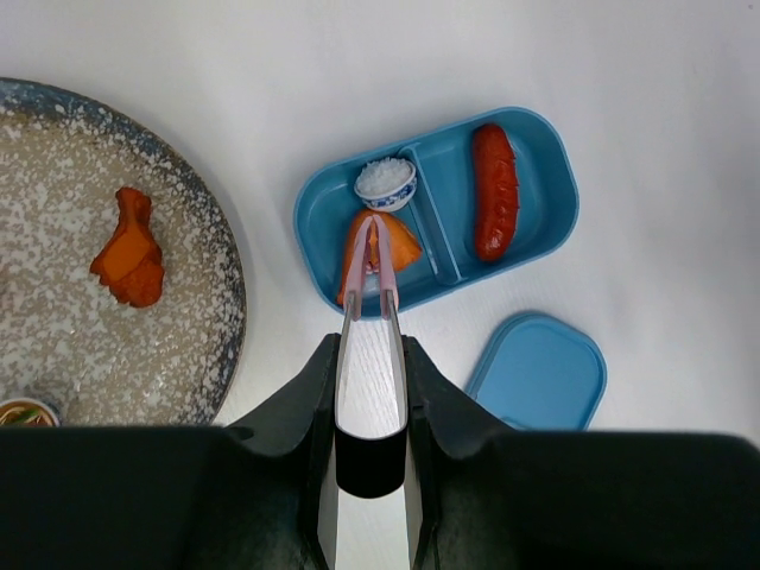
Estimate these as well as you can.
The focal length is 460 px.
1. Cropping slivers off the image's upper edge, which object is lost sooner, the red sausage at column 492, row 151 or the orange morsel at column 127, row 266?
The red sausage.
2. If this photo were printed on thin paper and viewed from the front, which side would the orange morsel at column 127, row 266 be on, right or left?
Left.
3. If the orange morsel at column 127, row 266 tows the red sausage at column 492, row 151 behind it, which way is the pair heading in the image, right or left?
Left.
